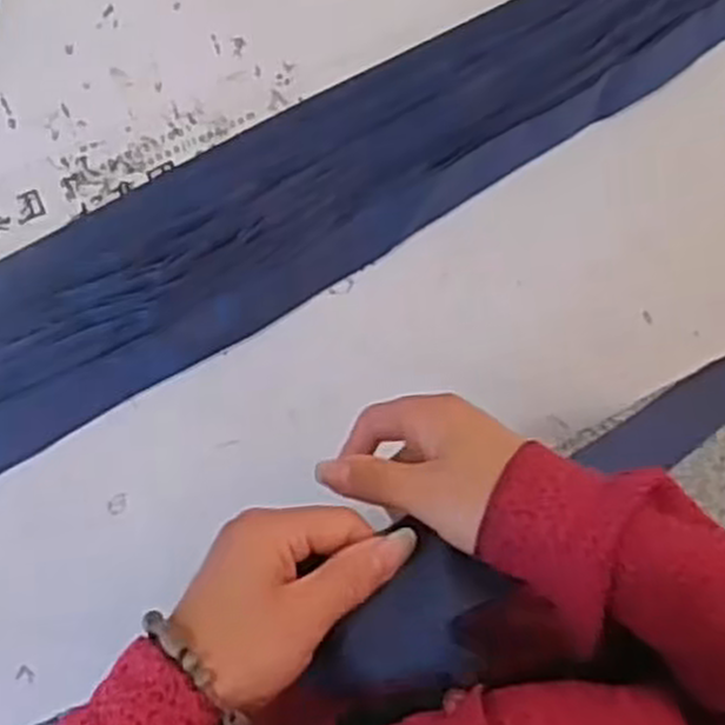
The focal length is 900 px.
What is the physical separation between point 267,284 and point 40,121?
0.712 feet

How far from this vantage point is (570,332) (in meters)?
0.708

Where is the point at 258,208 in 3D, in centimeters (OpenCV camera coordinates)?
(-7.6, -11.1, 64.0)

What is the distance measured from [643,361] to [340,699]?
1.230 feet

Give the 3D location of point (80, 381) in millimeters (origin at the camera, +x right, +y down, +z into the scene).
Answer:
(-199, 14, 622)

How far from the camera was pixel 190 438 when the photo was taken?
0.667 meters

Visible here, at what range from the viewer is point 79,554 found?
652mm

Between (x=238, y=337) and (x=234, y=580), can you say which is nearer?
(x=234, y=580)

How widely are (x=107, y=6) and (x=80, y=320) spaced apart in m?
0.249

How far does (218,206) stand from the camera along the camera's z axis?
2.101 ft

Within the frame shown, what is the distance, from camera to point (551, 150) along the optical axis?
2.270ft

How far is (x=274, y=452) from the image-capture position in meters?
0.672

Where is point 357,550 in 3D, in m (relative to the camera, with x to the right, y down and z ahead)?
(-0.005, 0.080, 0.411)

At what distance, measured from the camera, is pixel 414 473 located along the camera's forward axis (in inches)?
16.69

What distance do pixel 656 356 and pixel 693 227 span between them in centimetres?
10.5

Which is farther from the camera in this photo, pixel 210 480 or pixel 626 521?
pixel 210 480

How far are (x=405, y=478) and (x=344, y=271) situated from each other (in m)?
0.260

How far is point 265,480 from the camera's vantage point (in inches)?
26.44

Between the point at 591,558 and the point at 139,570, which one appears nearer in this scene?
the point at 591,558

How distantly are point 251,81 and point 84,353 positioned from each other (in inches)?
9.58

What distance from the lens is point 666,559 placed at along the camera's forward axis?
1.282ft
